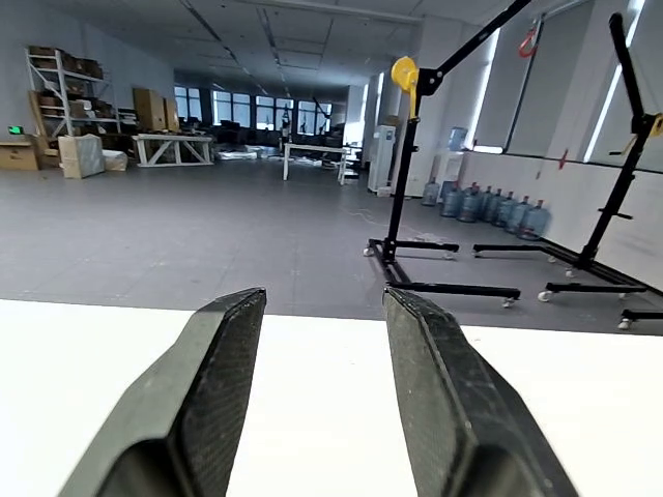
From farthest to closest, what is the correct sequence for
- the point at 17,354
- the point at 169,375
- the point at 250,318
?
1. the point at 17,354
2. the point at 250,318
3. the point at 169,375

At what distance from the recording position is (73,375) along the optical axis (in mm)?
270

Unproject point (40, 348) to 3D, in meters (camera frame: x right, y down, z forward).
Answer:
(-0.272, 0.072, 0.293)

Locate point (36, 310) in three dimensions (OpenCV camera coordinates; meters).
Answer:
(-0.321, 0.042, 0.342)

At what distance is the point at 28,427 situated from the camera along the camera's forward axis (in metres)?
0.22

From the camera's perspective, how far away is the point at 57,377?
0.875 ft

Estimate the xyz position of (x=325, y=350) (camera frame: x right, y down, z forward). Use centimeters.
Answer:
(-0.6, 8.2, 32.6)

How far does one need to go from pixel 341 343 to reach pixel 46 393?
0.26 m

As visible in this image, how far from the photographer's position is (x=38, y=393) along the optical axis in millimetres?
249

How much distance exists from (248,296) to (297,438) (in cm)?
19.4

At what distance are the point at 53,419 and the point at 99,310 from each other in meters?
0.15

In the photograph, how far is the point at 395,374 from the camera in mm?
89

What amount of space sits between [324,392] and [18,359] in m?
0.28

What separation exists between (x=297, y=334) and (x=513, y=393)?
0.980ft

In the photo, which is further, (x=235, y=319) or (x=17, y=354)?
(x=17, y=354)

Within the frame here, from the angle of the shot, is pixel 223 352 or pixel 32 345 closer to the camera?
pixel 223 352

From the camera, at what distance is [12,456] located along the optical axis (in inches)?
8.01

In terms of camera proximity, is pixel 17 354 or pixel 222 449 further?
pixel 17 354

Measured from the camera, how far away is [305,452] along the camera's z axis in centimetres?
22.7

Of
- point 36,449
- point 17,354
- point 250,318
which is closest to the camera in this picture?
point 250,318

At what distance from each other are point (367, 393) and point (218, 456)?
0.768 ft

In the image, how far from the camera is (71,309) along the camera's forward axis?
35.0 cm

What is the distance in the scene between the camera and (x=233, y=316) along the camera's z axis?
0.07 m
